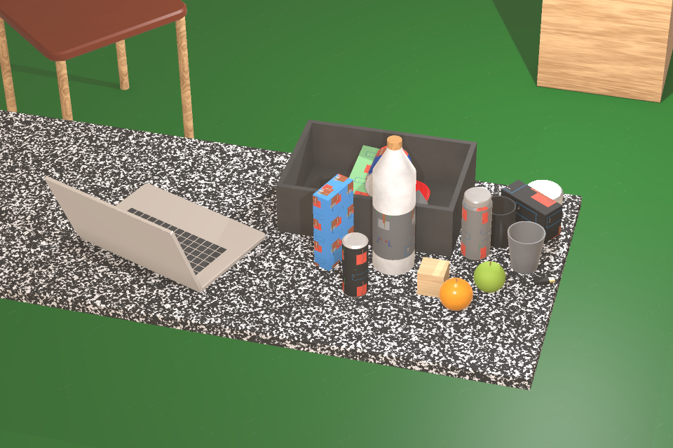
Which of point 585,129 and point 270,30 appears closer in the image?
point 585,129

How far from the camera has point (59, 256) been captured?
143.85 inches

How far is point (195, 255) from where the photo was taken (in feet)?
11.911

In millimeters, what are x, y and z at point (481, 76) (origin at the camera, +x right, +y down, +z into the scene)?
(453, -460, 5388)

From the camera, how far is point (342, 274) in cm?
351.9

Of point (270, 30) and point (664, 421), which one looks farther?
point (270, 30)

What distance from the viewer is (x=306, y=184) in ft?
12.616

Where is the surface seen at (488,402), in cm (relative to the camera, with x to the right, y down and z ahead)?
(37.1, 43.4, 420.9)

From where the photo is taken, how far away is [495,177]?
4.957 m

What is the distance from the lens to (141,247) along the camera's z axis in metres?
3.533

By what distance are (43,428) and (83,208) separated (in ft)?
2.701

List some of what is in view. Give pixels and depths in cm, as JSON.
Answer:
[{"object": "mug", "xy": [501, 220], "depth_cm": 361.3}, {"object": "can", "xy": [355, 264], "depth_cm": 347.5}]

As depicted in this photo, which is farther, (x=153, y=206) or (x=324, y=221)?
(x=153, y=206)

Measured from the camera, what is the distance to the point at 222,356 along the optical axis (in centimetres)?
435.5

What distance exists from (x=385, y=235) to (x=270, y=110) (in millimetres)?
1781

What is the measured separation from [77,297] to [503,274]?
87.2 centimetres

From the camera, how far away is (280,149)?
16.679 feet

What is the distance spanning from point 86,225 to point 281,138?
1.578 meters
